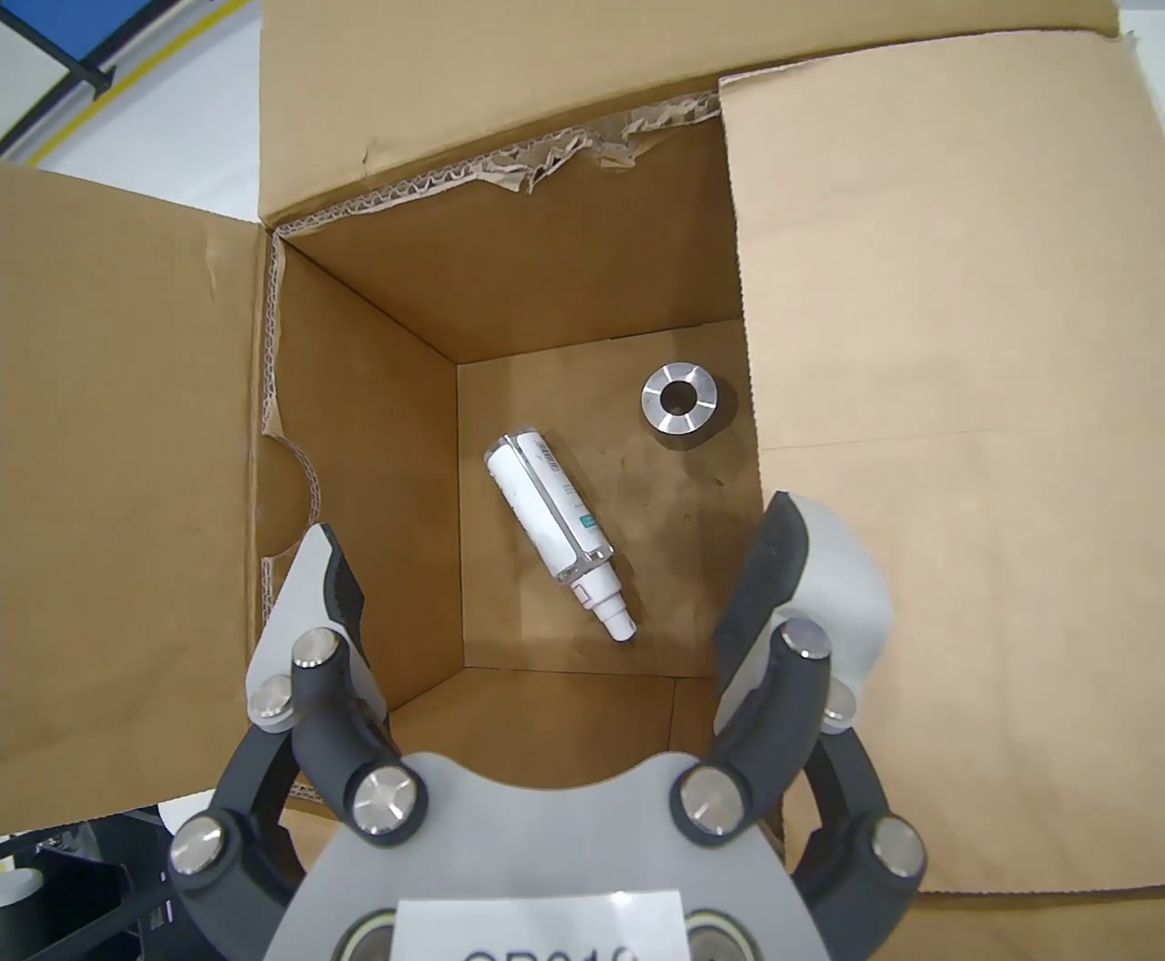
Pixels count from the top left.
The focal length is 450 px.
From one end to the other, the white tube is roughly 14.1 cm.
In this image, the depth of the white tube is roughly 26.1 cm.
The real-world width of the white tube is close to 4.0 cm.
